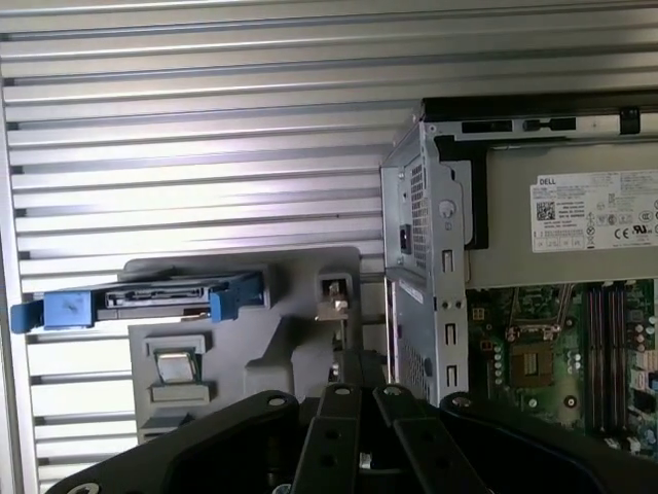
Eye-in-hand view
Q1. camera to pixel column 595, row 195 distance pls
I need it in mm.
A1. about 223 millimeters

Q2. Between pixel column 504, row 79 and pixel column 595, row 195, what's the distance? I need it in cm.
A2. about 19.5 centimeters

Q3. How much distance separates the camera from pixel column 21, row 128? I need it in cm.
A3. about 37.1 centimeters

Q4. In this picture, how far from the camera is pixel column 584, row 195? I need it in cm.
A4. about 22.3 centimeters

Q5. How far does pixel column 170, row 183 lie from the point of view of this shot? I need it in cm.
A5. about 37.5 centimeters

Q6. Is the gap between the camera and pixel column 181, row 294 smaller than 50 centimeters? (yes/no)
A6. yes

